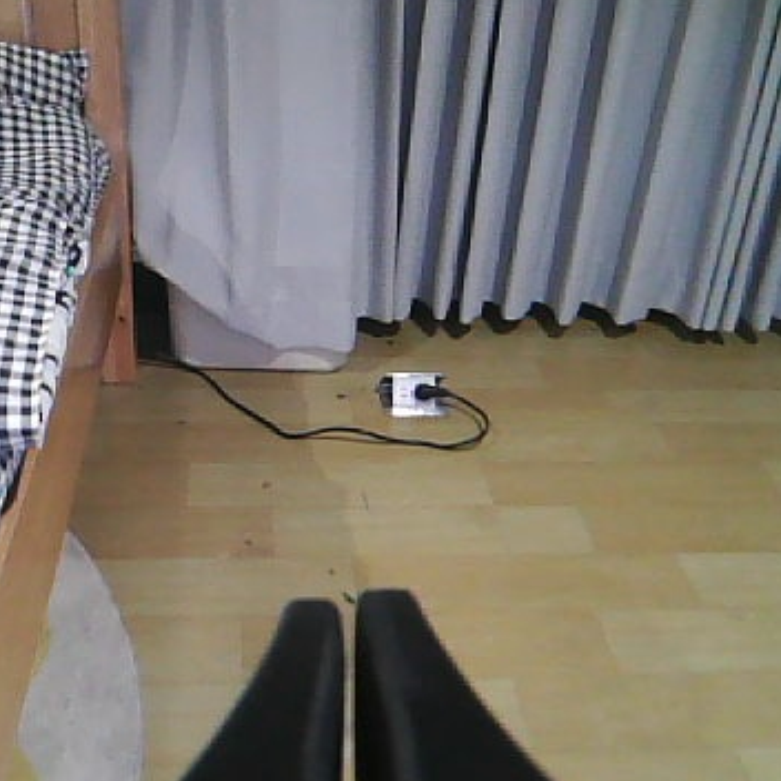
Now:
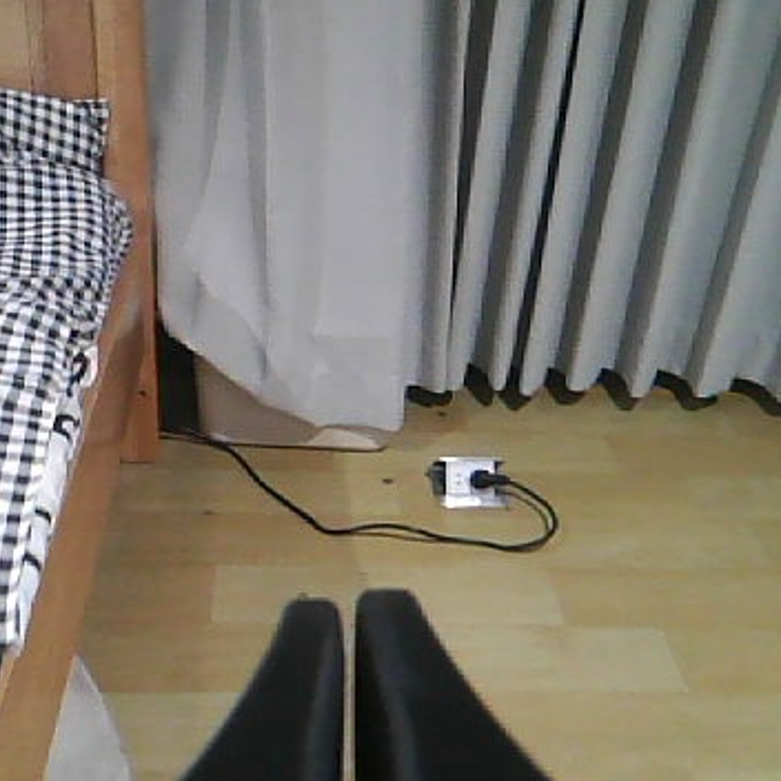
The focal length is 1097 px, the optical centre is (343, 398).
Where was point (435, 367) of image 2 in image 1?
[384, 299]
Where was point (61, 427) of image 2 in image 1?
[61, 299]
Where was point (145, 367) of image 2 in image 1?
[123, 294]
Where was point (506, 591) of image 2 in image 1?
[444, 480]
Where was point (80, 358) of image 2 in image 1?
[75, 248]
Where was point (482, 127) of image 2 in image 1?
[419, 80]
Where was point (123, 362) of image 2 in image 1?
[103, 286]
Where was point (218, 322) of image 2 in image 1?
[188, 253]
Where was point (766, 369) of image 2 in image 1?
[677, 300]
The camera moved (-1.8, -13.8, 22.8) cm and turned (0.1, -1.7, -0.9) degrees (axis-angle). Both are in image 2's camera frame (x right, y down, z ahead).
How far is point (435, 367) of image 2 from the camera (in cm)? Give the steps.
Match in image 1: (384, 299)
Lens distortion: small
Corrected for the turn = (384, 299) rotated by (-0.1, 1.7, 0.9) degrees = (418, 302)
Parallax in y = 302 − 367 = -65 px
Pixels from centre = 302 − 398 = -96 px
Depth = (focal length × move down − pixels from centre × move ahead) ÷ parallax = (1097 × (-13.8) − (-96) × 22.8) ÷ (-65) = (-15138.6 − (-2188.8)) ÷ (-65) = -12949.8 ÷ (-65) = 199.2 cm
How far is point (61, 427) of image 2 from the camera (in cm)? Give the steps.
Match in image 1: (61, 299)
Lens distortion: small
Corrected for the turn = (61, 299) rotated by (-0.1, 1.7, 0.9) degrees = (97, 297)
Parallax in y = 297 − 427 = -130 px
Pixels from centre = 297 − 398 = -101 px
Depth = (focal length × move down − pixels from centre × move ahead) ÷ parallax = (1097 × (-13.8) − (-101) × 22.8) ÷ (-130) = (-15138.6 − (-2302.8)) ÷ (-130) = -12835.8 ÷ (-130) = 98.7 cm
